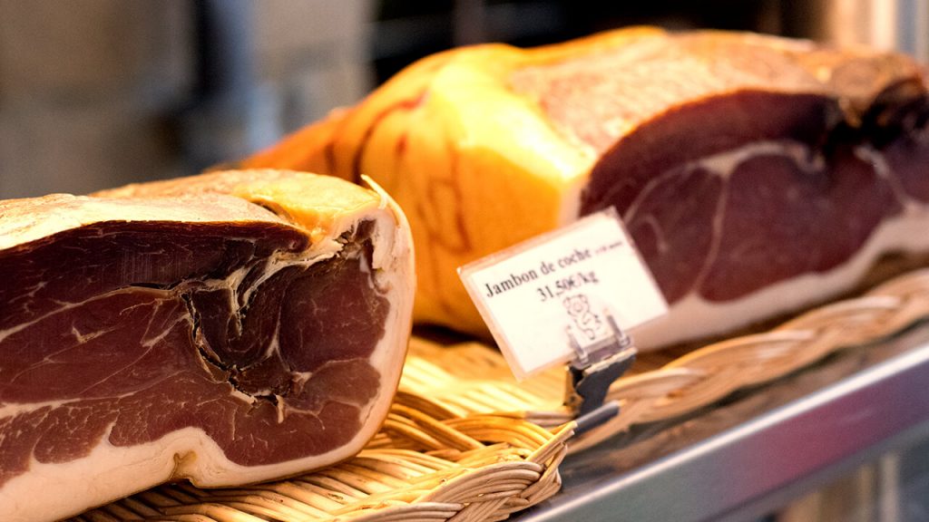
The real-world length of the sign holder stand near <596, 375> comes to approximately 5.6 cm.
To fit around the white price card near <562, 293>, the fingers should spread 7.9 cm.
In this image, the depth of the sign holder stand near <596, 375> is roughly 75.0 cm.
